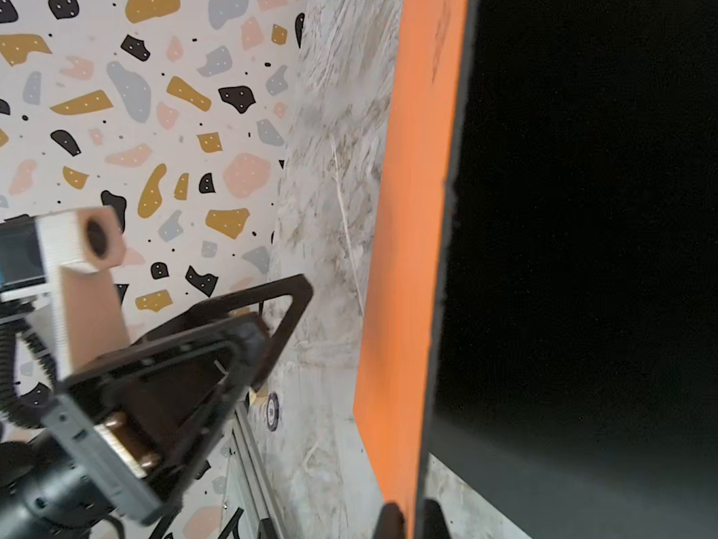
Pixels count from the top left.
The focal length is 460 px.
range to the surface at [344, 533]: 35 centimeters
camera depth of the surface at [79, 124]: 56 centimeters
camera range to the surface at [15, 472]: 25 centimeters
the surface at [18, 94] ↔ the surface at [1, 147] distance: 6 centimeters
